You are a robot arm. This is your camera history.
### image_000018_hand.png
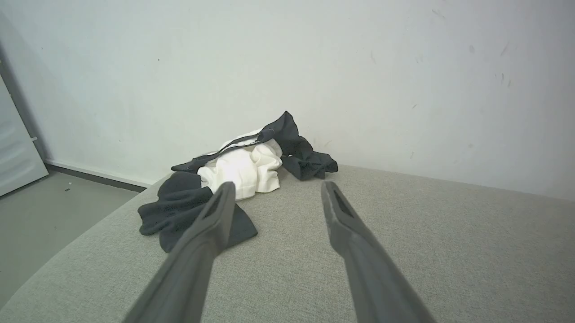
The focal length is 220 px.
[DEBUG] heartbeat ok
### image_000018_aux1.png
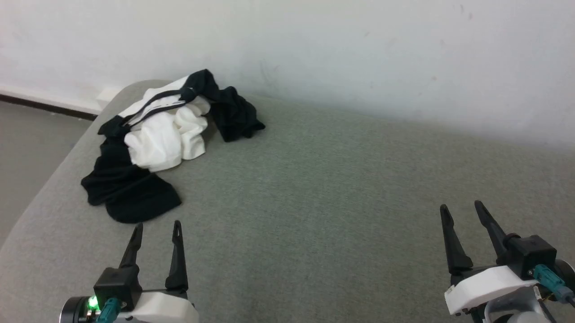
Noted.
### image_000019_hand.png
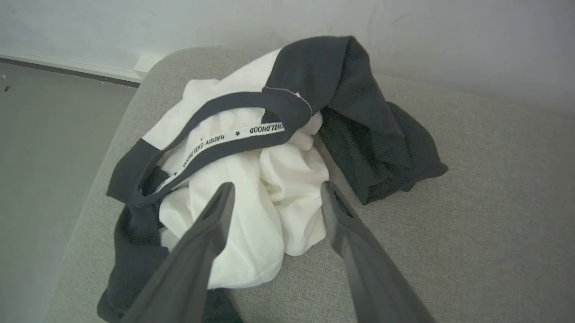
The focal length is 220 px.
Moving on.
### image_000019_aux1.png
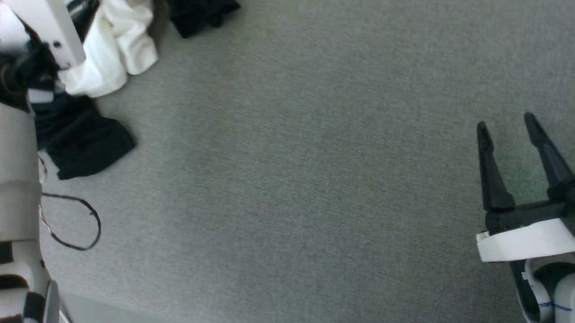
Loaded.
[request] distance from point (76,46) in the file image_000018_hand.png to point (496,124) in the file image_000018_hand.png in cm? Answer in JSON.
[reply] {"estimate_cm": 132.1}
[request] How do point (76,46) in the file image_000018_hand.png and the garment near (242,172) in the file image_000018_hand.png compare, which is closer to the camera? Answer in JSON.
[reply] {"estimate": "garment near (242,172) in the file image_000018_hand.png"}
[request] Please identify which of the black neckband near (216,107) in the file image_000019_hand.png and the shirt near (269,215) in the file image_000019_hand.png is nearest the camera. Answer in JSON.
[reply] {"estimate": "shirt"}
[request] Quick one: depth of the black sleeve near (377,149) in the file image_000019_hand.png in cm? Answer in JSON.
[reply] {"estimate_cm": 19.8}
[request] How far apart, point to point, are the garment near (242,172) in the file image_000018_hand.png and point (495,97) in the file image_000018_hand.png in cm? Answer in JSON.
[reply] {"estimate_cm": 57.5}
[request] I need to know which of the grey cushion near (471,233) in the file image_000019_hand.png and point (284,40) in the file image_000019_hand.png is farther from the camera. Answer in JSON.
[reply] {"estimate": "point (284,40) in the file image_000019_hand.png"}
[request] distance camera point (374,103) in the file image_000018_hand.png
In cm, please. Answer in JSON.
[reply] {"estimate_cm": 56.3}
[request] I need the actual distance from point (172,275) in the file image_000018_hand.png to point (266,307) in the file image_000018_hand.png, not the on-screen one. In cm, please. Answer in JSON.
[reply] {"estimate_cm": 19.7}
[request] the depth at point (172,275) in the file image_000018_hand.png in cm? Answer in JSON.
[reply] {"estimate_cm": 6.0}
